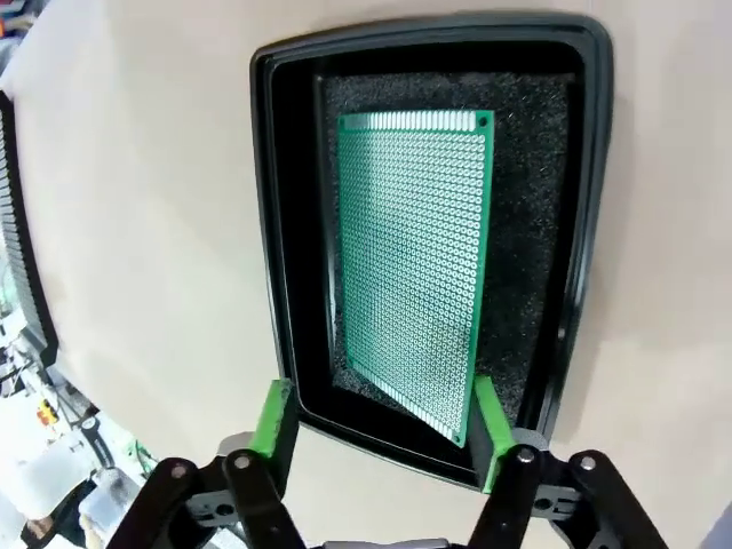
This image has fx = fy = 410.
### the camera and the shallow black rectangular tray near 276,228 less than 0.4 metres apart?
Yes

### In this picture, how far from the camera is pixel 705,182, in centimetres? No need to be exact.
11

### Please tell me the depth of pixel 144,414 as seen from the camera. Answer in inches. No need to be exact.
17

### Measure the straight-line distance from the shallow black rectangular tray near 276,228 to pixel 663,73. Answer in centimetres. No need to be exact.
17

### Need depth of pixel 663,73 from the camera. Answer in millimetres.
102

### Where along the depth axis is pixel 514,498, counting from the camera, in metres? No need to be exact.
0.08

